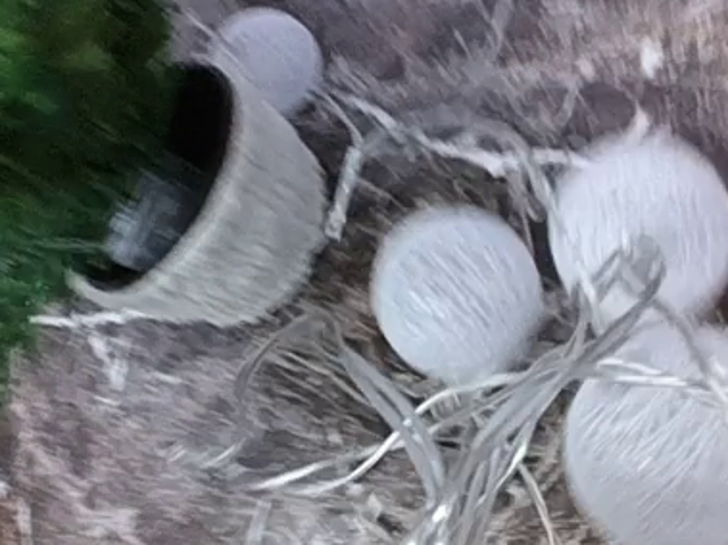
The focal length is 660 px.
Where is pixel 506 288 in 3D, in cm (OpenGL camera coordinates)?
(4.5, -0.5, -20.7)

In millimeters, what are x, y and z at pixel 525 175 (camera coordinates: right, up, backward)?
(57, 35, -227)

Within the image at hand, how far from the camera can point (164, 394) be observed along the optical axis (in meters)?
0.300

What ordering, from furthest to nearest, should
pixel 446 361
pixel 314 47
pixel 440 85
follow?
pixel 314 47 > pixel 440 85 > pixel 446 361

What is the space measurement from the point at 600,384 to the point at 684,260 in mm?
44

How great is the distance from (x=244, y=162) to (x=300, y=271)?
0.194 feet

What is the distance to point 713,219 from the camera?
0.576ft

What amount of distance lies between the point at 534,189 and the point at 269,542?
16.6cm

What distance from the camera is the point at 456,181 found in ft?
0.798

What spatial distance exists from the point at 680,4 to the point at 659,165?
0.076 meters

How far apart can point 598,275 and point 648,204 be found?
0.088 ft

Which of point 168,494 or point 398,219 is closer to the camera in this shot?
point 398,219

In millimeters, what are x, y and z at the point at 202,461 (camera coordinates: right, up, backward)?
(-71, -81, -273)

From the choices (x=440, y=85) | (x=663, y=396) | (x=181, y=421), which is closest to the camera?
(x=663, y=396)

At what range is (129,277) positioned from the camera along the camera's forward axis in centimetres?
22.9

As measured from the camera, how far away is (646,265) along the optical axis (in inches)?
7.09

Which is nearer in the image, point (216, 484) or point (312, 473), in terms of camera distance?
point (312, 473)

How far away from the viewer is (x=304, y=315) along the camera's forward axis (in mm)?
265

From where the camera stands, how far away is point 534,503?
0.188 meters

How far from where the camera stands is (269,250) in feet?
0.810

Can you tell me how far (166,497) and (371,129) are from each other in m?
0.188

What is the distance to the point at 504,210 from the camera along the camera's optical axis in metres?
0.228

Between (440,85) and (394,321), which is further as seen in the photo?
(440,85)
